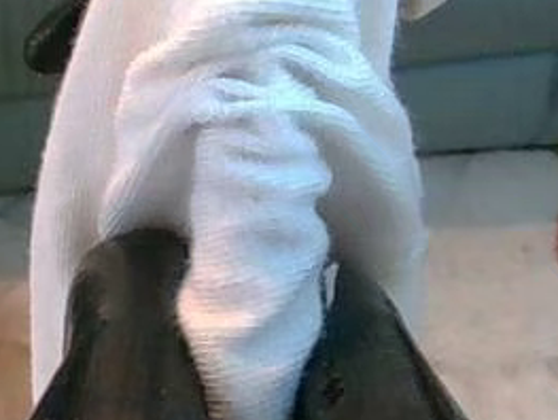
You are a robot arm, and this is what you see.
Prompt: Pixel (351, 11) — depth?
A: 5.3 inches
B: 8.9 inches
C: 1.9 inches
D: 3.2 inches
Response: D

Prompt: How far back from the lens is pixel (147, 213)?
A: 1.5 inches
B: 0.4 inches
C: 0.7 inches
D: 3.1 inches
Response: D

Prompt: What distance is pixel (160, 43) from the camera at?
A: 1.9 inches
B: 3.1 inches
Response: B

Prompt: please estimate depth for pixel (279, 348)
A: 1.2 inches
B: 5.8 inches
C: 0.6 inches
D: 2.7 inches
Response: D

